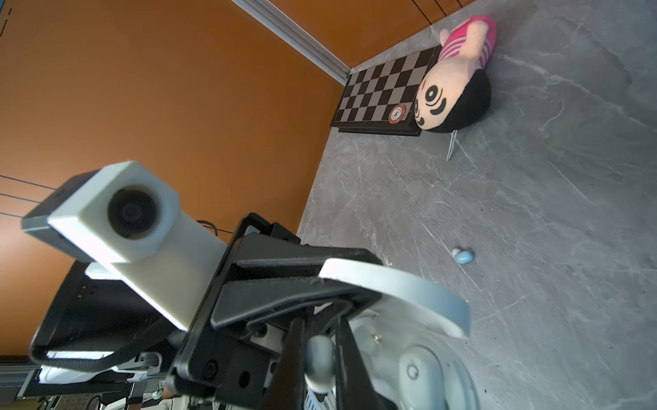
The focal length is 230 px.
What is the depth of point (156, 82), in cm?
59.8
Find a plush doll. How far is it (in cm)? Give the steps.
Position in the image: (452, 100)
Edges: (450, 132), (459, 24)
Size in pixels = sqrt((459 - 450)**2 + (132 - 24)**2) = 108 px
True size ~ 16.2 cm
Distance from the camera = focal length * true size / size in pixels = 230 * 16.2 / 108 = 34.5 cm
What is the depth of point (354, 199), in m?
0.569
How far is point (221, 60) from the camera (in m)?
0.661
